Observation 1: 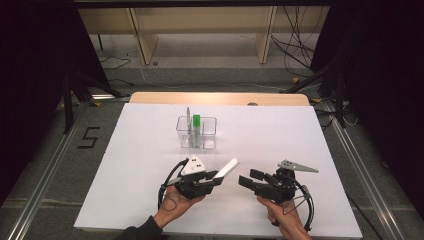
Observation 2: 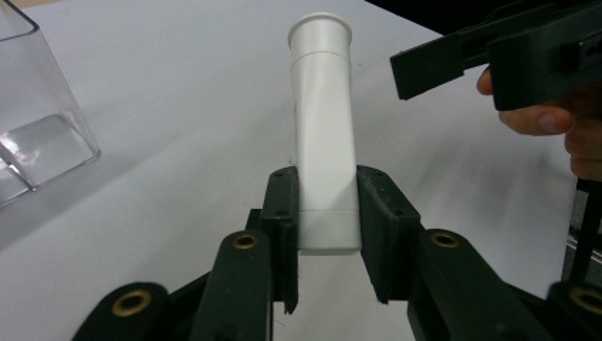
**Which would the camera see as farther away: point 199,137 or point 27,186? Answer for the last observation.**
Point 199,137 lies farther out.

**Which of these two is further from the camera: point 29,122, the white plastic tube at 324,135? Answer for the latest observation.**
I think point 29,122.

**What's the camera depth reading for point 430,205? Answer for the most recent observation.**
Close to 224 millimeters.

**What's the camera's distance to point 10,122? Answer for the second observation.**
Approximately 152 millimeters.

